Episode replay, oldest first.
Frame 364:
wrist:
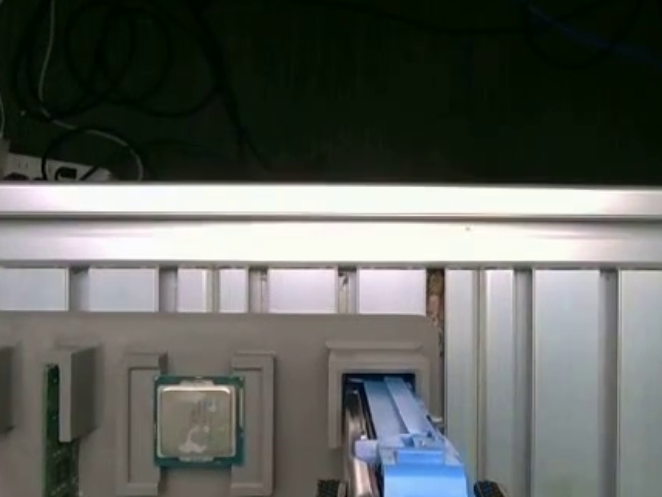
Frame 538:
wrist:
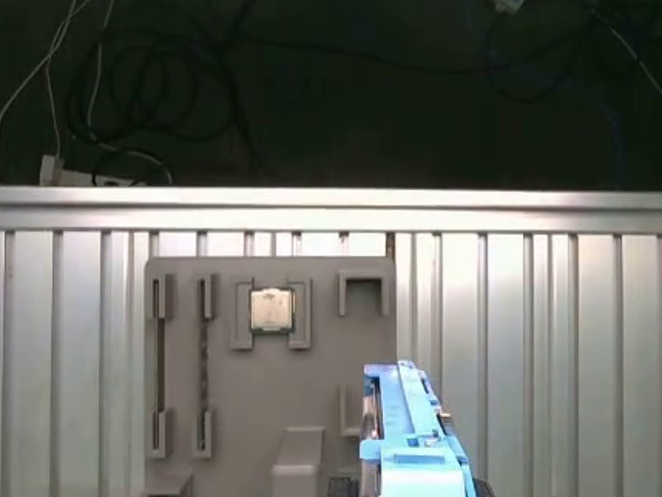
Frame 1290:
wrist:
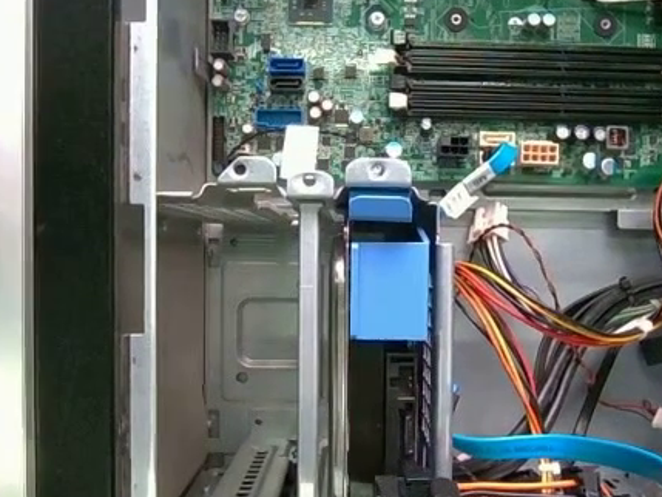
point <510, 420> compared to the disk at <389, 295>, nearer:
The disk at <389, 295>.
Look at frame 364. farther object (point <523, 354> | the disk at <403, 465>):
Point <523, 354>.
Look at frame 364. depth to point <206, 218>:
27.8 cm.
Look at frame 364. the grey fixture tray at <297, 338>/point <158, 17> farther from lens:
Point <158, 17>.
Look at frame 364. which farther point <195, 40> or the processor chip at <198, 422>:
Point <195, 40>.
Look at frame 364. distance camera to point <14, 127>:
113.9 cm.
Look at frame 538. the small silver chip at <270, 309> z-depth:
49.7 cm.
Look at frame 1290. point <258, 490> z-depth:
24.7 cm.
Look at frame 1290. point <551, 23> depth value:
29.6 cm.
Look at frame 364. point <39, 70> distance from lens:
114.2 cm.
